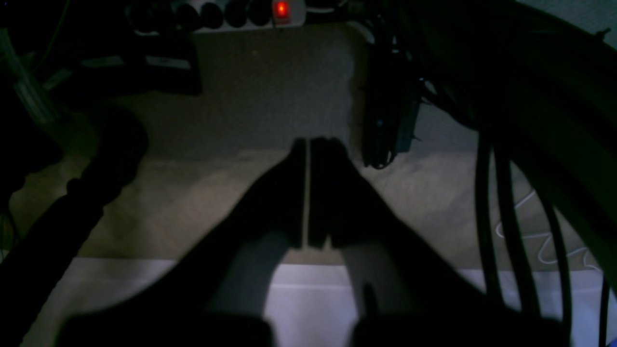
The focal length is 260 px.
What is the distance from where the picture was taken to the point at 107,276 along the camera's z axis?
1070 millimetres

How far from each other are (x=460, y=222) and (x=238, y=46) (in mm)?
933

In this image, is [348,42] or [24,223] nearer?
[348,42]

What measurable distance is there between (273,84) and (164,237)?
2.571 ft

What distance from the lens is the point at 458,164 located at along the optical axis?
2.702 ft

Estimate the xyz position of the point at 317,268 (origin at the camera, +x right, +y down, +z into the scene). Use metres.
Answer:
(0.017, 0.371, 1.054)

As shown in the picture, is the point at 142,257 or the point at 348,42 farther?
the point at 142,257

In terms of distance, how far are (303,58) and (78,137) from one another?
2.353 feet

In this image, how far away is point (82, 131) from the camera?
0.76 m

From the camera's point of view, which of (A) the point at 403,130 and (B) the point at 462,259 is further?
(B) the point at 462,259

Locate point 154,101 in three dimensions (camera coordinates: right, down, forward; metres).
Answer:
(-0.424, -0.199, 0.692)

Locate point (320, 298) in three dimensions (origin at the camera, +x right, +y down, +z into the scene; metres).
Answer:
(0.027, 0.465, 0.999)

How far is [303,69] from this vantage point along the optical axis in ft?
2.06

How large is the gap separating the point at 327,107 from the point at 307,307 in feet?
2.42

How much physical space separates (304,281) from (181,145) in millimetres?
666

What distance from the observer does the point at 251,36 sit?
58.4cm

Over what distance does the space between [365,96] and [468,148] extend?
0.39m

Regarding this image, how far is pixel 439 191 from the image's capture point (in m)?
0.89

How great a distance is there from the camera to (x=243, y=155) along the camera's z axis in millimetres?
787

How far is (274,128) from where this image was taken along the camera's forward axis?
72.8cm

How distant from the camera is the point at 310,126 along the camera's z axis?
28.40 inches
